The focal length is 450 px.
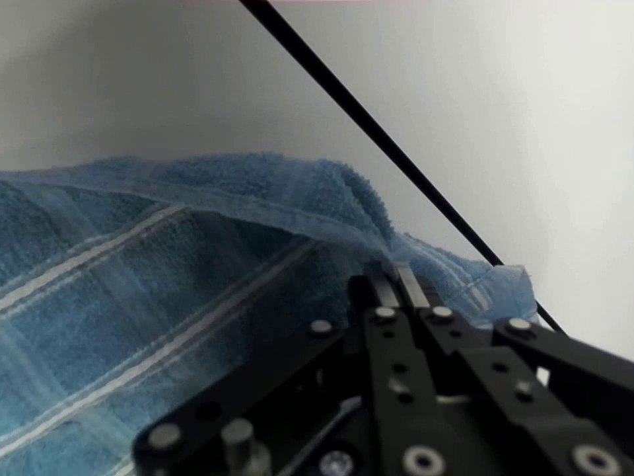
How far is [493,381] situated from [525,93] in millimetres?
234

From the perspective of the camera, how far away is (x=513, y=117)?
0.277 metres

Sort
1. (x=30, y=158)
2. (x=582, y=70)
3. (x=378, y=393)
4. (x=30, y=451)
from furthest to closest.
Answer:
(x=582, y=70) → (x=30, y=451) → (x=30, y=158) → (x=378, y=393)

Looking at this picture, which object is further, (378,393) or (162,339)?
(162,339)

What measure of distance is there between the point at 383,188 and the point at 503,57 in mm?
102

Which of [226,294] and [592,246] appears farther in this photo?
[592,246]

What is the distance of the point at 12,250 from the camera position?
0.573ft

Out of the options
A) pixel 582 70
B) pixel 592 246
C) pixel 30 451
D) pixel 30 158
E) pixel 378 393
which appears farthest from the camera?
pixel 592 246

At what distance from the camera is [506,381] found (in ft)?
0.302

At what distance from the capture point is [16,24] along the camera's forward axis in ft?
0.514

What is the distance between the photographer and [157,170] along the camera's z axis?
0.610 feet

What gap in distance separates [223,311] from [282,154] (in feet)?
0.270

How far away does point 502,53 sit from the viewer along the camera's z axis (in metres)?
0.259

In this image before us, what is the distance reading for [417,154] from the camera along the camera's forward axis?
0.254 m

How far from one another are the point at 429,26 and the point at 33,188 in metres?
0.199

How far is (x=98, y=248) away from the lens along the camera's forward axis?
19.0 centimetres

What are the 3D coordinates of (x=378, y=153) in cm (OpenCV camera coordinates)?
(3.2, -4.5, 24.2)

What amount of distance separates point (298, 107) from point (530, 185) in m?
0.175

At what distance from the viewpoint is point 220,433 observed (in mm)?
84

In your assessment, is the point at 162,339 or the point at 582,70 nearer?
the point at 162,339

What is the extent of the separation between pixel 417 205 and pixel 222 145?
121 millimetres

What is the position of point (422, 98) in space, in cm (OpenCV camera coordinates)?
(5.6, -7.4, 24.4)

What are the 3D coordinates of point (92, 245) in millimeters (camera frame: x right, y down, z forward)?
(-95, 3, 189)
